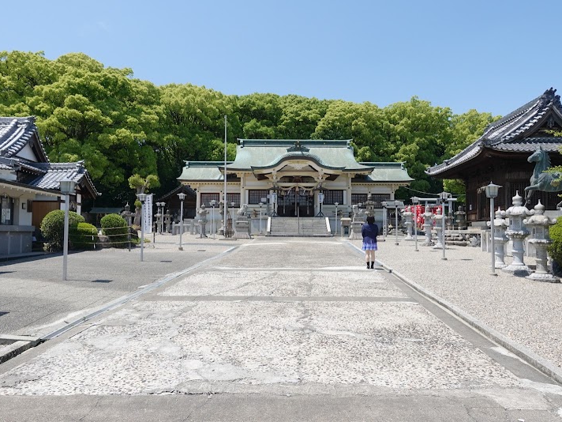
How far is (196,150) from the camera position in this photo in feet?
153

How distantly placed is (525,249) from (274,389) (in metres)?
16.0

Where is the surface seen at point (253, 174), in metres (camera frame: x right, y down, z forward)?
(-2.67, -3.60, 40.81)

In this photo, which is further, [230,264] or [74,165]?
[74,165]

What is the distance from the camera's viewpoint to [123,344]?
16.3 feet

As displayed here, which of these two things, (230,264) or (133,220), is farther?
(133,220)

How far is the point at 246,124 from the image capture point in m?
50.9

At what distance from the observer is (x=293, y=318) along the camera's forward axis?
621 centimetres

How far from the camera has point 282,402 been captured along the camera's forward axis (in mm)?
3410

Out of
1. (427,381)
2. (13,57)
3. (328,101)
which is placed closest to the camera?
(427,381)

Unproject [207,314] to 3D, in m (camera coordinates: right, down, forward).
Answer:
(-1.14, 1.60, 6.42)

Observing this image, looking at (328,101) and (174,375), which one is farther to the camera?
(328,101)

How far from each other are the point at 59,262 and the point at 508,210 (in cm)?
1397

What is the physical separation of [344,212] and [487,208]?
15.9m

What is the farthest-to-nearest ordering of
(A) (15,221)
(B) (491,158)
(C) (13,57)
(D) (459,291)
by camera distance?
(C) (13,57) > (B) (491,158) > (A) (15,221) > (D) (459,291)

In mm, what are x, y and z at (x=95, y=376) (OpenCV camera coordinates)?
(-1753, 1566, 3966)

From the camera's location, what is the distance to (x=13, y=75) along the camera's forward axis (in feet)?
112

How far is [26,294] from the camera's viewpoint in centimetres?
797

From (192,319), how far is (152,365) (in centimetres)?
189

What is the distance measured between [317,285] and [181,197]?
15.1 meters

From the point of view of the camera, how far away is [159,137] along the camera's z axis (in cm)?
3988

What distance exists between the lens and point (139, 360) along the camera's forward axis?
4380 millimetres

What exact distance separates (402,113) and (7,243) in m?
42.4
